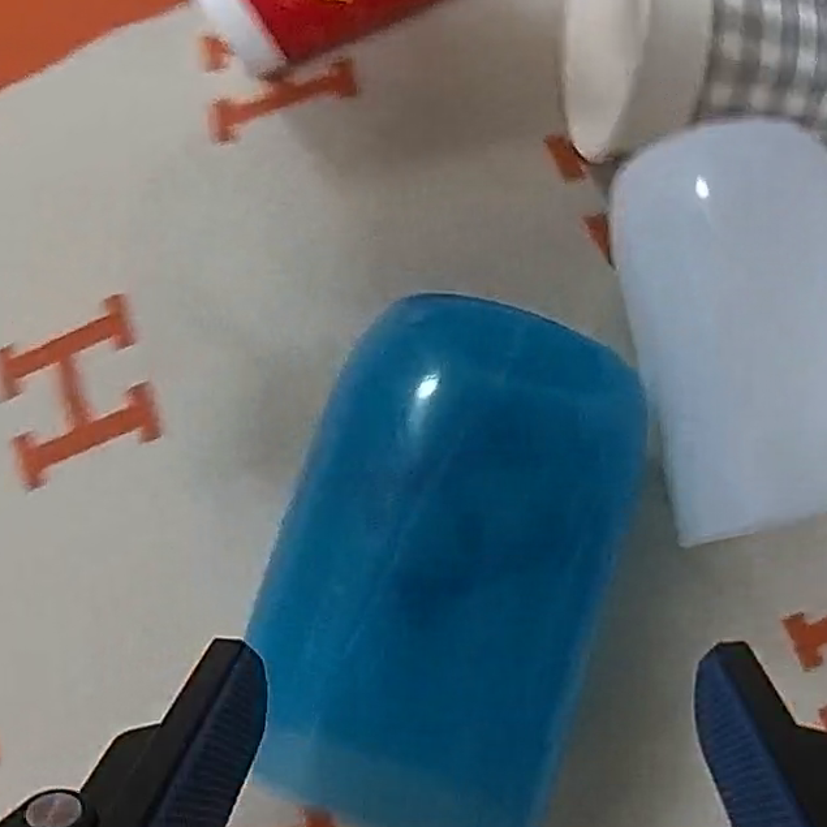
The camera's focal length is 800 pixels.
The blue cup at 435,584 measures 2.7 inches across.
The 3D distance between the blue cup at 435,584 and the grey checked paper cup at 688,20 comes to 5.3 inches.
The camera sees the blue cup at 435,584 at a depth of 6.0 inches.
